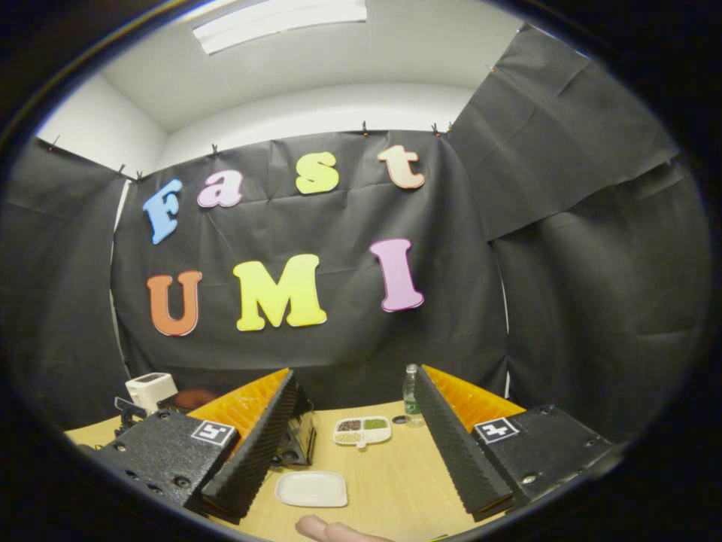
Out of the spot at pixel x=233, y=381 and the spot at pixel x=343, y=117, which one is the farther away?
The spot at pixel x=343, y=117.
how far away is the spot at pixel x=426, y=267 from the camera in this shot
Approximately 35.4 inches.
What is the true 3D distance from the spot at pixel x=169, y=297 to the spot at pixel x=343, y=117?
I get 56.7 inches.
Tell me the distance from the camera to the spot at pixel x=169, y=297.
Looks like 29.9 inches.
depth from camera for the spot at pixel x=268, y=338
Roughly 31.5 inches from the viewpoint.
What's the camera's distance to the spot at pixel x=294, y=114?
Roughly 47.3 inches from the viewpoint.
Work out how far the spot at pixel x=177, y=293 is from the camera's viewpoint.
It's roughly 30.6 inches from the lens.
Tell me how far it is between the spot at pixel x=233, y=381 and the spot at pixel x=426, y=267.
approx 35.1 inches
